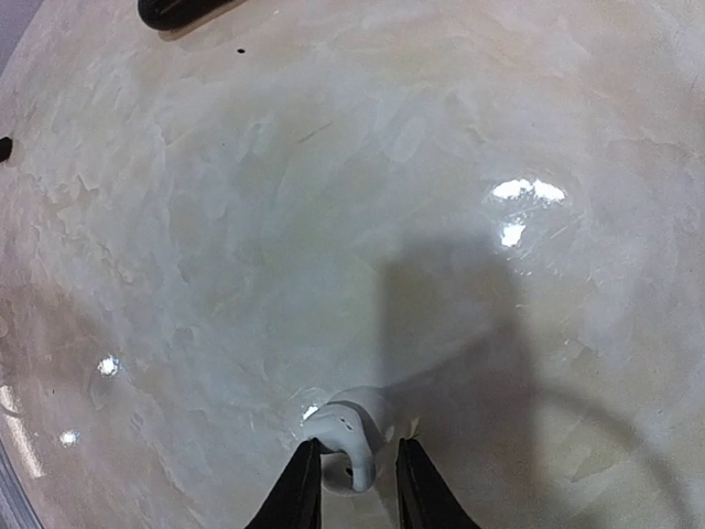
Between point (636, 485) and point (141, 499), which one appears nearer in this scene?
point (636, 485)

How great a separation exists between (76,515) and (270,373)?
20.2 cm

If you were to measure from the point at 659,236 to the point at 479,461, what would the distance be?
80 mm

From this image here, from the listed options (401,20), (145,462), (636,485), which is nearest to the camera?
(636,485)

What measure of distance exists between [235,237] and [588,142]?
11.2 centimetres

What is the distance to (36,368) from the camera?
0.168 m

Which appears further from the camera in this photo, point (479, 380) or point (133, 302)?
point (133, 302)

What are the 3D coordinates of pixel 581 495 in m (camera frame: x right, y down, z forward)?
(0.066, 0.067, 0.081)

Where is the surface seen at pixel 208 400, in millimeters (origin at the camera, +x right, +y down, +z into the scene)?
(-52, 49, 121)

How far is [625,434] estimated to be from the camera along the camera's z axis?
78mm

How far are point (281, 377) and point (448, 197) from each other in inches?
2.87

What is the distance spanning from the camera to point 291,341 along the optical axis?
4.39 inches

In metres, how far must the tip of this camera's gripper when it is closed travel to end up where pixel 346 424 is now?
0.010

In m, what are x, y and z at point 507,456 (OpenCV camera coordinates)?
(0.042, 0.054, 0.089)

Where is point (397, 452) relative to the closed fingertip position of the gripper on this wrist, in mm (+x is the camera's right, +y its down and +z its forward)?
(11, 2, 6)

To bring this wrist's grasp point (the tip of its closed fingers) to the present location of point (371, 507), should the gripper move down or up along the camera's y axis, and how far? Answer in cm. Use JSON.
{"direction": "down", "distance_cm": 2.3}

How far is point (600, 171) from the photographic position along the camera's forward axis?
0.280ft

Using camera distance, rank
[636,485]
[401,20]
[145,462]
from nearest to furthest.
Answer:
1. [636,485]
2. [401,20]
3. [145,462]

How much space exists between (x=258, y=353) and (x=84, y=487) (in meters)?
0.164

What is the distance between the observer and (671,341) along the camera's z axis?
0.249 ft

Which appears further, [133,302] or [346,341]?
[133,302]

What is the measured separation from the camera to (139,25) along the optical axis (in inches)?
6.03

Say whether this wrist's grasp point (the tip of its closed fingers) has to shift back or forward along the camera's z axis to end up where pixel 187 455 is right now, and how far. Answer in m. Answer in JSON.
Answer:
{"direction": "forward", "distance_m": 0.030}

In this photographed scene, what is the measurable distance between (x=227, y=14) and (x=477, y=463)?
0.189 m

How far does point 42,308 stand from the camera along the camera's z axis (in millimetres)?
165

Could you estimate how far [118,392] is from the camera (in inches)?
5.43

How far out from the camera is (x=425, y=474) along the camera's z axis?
2.85 inches
